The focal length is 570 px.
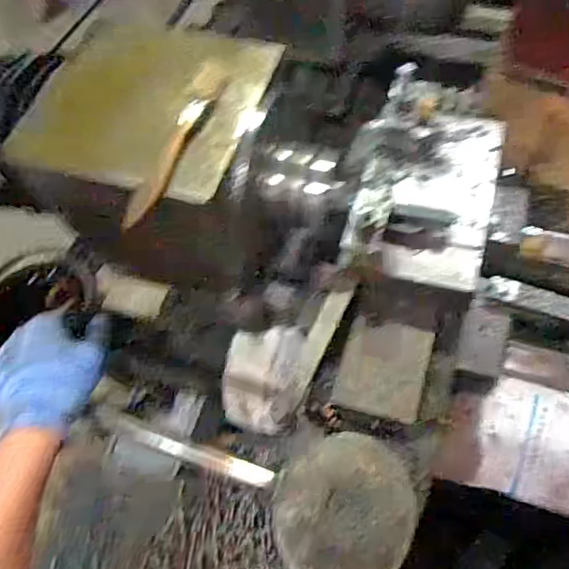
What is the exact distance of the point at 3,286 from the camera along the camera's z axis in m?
0.693

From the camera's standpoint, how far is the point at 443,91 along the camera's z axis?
0.557m

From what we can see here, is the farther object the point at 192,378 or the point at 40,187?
the point at 192,378

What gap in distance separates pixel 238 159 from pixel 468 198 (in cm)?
21.2

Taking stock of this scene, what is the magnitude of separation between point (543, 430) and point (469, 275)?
20.5 centimetres

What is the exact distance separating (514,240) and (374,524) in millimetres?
276

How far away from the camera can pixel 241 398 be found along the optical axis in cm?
66.3

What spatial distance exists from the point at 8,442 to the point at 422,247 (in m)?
0.344

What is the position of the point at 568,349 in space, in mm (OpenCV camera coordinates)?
(254, 57, 493)

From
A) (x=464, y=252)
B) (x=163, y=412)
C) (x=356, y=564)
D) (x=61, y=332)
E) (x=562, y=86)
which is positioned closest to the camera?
(x=356, y=564)

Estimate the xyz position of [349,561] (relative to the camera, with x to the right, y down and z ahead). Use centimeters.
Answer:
(4.6, 18.6, 40.9)

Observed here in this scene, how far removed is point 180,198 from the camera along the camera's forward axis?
1.316 ft

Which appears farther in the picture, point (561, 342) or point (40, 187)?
point (40, 187)

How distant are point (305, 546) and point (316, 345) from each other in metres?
0.141

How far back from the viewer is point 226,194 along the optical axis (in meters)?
0.417

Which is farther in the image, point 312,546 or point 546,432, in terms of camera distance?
point 546,432

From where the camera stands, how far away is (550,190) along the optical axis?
2.124ft

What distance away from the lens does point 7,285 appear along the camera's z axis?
2.295ft

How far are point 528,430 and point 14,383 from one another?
46.2 centimetres

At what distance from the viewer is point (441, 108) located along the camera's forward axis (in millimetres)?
556

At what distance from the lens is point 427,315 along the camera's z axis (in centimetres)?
47.2

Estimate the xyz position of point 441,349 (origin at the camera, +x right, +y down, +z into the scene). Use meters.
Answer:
(0.133, 0.053, 0.476)

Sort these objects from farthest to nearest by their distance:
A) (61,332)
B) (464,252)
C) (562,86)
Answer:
(562,86), (61,332), (464,252)
